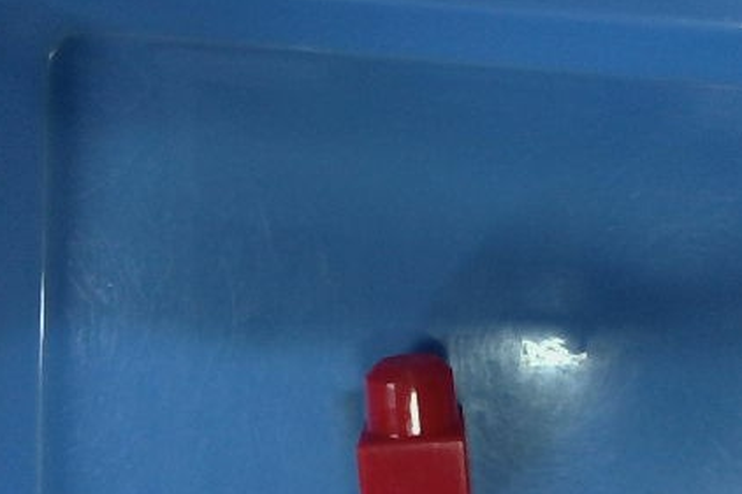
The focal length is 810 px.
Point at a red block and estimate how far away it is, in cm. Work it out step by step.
Position in the image: (412, 447)
Endpoints: (360, 466), (466, 456)
Apparent size = √((466 - 360)² + (466 - 456)²) = 106 px
True size ≈ 2.9 cm
Depth = focal length · true size / apparent size = 810 · 2.9 / 106 = 22.2 cm
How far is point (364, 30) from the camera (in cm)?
22.9
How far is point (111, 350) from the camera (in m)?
0.256
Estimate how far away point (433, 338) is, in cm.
25.3
